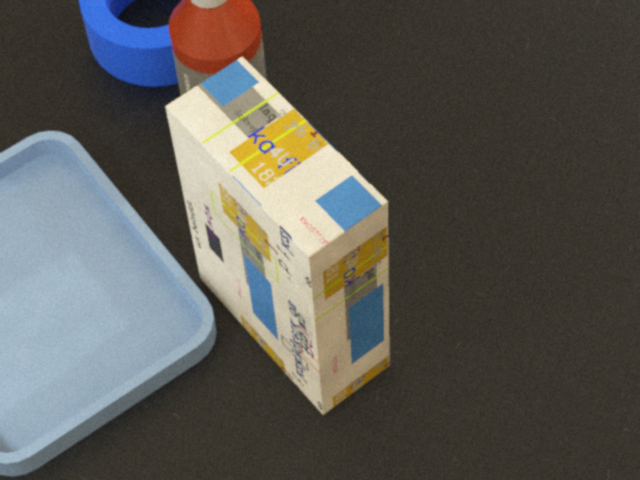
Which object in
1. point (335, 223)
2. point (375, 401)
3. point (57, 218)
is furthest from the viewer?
point (57, 218)

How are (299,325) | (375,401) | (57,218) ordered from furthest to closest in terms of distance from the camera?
1. (57,218)
2. (375,401)
3. (299,325)

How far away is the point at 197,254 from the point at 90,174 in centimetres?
12.4

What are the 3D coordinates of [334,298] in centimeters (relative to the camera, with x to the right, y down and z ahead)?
(0.9, 3.7, 102.4)

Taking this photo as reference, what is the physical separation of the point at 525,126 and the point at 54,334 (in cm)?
39.2

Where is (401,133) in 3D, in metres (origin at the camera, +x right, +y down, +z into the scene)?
(0.063, -0.082, 1.267)

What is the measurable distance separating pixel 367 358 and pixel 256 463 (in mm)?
105

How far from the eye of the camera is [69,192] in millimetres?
1247

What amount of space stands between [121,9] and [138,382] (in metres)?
0.35

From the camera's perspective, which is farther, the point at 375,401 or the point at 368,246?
the point at 375,401

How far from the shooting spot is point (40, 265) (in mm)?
1213

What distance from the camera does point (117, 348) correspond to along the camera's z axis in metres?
1.17

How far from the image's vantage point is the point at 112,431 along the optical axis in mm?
1143

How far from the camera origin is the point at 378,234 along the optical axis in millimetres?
1002

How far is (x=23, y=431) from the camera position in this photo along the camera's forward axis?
114.3 cm

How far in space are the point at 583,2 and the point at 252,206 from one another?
45.3 centimetres

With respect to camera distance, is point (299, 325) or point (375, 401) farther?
point (375, 401)

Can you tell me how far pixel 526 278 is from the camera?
119.4cm

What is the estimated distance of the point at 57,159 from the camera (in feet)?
4.14

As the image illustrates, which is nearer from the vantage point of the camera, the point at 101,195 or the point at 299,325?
the point at 299,325

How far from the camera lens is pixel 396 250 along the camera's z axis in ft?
3.97

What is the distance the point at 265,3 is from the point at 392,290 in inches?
11.42

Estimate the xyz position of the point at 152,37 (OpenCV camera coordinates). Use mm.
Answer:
(-129, -156, 1265)
